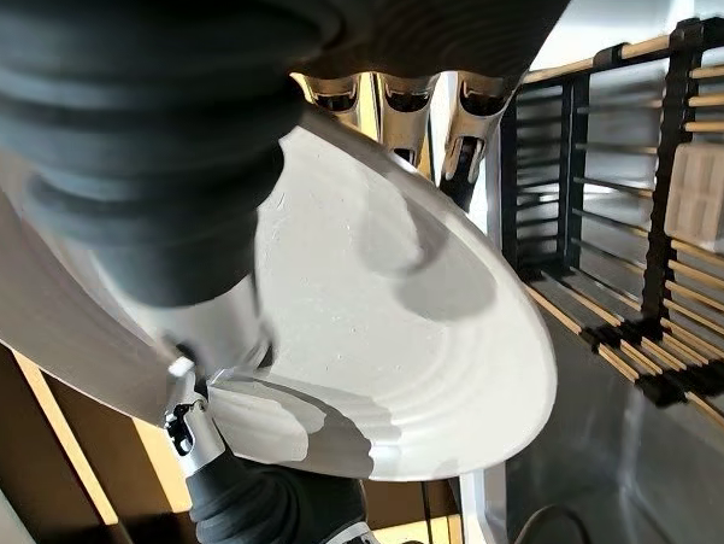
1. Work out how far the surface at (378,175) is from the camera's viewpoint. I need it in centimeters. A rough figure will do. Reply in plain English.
The surface at (378,175) lies at roughly 8 cm from the camera.
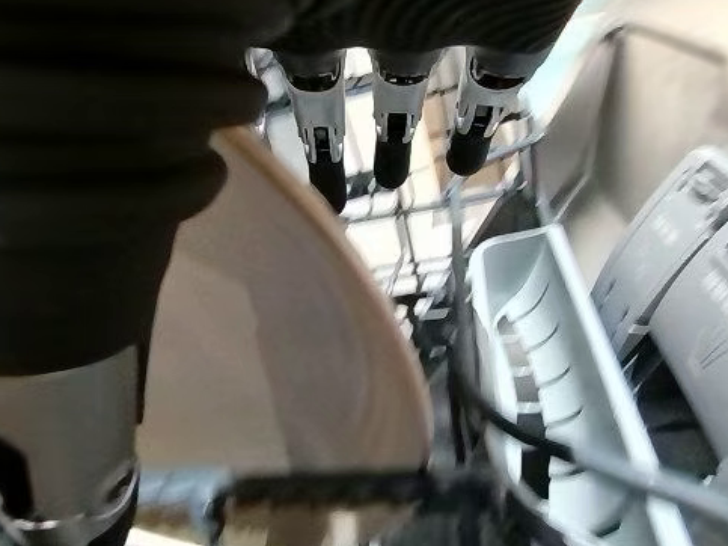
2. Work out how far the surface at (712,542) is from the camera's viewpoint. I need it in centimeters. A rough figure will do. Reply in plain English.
The surface at (712,542) lies at roughly 12 cm from the camera.
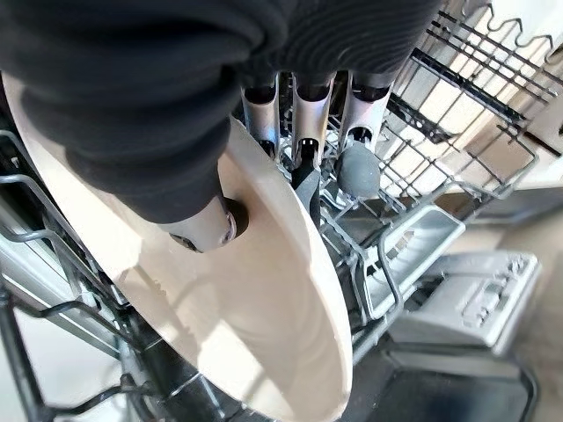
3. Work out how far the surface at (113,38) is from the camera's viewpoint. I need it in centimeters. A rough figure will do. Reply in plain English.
The surface at (113,38) lies at roughly 4 cm from the camera.
